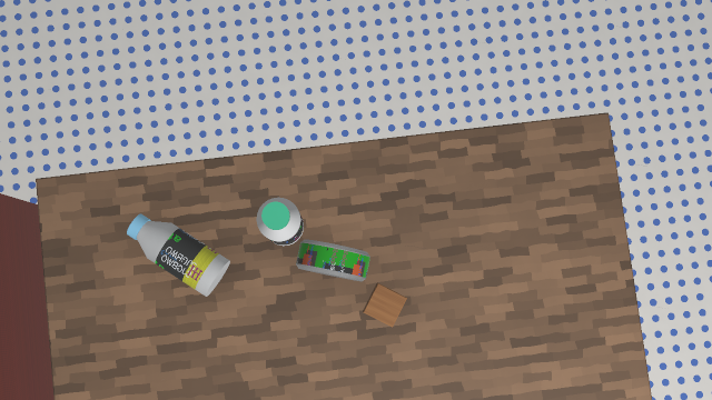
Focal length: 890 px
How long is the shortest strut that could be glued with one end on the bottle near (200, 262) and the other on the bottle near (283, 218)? 5 centimetres
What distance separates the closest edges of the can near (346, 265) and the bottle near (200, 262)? 8 centimetres
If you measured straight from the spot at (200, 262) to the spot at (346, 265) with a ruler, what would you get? 17 centimetres
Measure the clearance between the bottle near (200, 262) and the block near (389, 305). 17 centimetres
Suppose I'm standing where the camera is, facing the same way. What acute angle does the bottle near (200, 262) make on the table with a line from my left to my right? 33 deg
